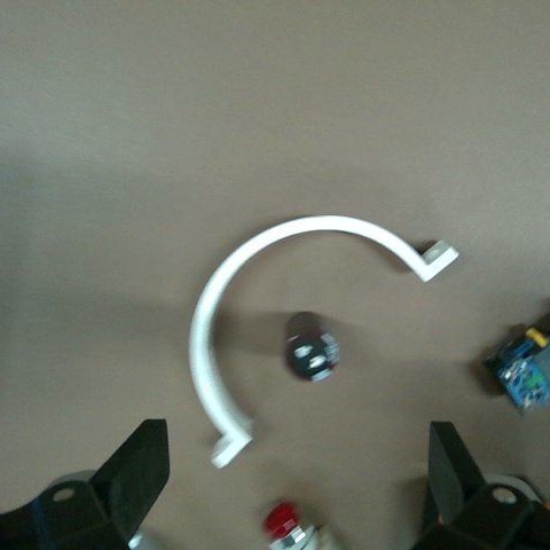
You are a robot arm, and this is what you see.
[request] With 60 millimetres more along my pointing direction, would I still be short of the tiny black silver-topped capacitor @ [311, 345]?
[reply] yes
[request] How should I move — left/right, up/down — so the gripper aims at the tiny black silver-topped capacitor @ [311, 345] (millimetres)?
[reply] right: 1 millimetre; up: 19 millimetres
